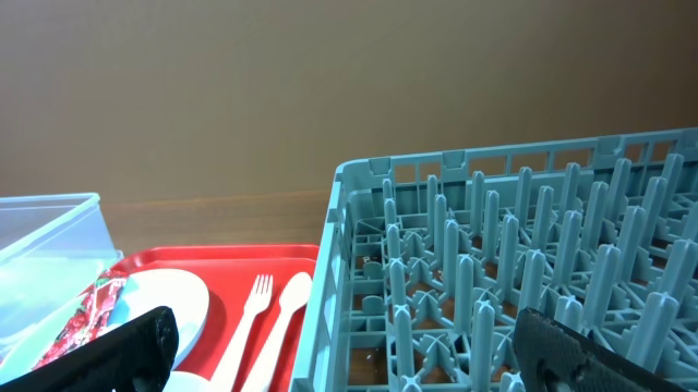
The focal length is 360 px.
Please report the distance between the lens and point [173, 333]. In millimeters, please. 94 mm, roughly.
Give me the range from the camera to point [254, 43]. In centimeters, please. Around 55.2 cm.
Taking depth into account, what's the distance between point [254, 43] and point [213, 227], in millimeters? Looks like 298 mm.
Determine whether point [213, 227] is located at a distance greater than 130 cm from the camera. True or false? False
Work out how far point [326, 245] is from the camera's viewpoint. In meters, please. The depth is 0.294 m.
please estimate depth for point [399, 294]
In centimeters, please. It's about 28.1 cm away.
